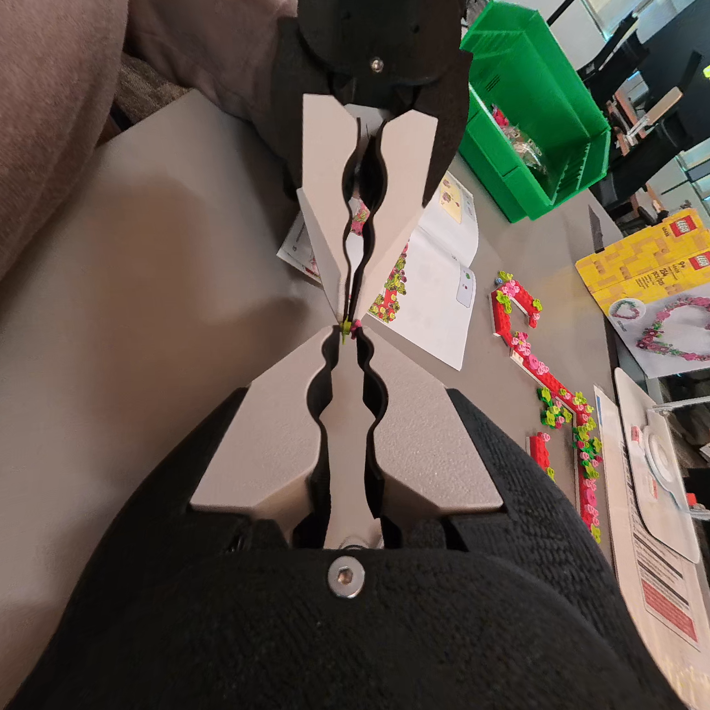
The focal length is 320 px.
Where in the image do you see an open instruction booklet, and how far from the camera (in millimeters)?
[433, 285], 272 millimeters

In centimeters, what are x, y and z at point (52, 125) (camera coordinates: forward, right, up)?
(10.1, -9.8, 7.4)

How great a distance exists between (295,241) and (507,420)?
0.759ft

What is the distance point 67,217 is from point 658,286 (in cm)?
66.4

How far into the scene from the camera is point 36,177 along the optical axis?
0.102 meters

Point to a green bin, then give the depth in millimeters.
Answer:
(535, 114), 549 millimeters

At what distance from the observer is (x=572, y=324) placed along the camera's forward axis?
0.441 meters

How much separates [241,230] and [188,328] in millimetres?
73

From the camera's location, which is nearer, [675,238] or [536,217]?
[536,217]

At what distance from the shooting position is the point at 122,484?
0.122 m

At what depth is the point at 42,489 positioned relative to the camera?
0.109 metres

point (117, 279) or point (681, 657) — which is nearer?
point (117, 279)

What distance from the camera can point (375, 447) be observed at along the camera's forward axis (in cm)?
7.7

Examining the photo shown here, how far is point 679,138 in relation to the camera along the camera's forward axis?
1.805 metres

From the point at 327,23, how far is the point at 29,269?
0.161 m

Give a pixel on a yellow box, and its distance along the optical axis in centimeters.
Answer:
(657, 273), 46.5 centimeters

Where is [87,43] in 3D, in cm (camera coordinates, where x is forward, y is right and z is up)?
(11.2, -9.5, 11.1)

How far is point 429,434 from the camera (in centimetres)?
8.1

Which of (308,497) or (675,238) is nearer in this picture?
(308,497)

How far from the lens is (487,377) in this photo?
0.287 meters
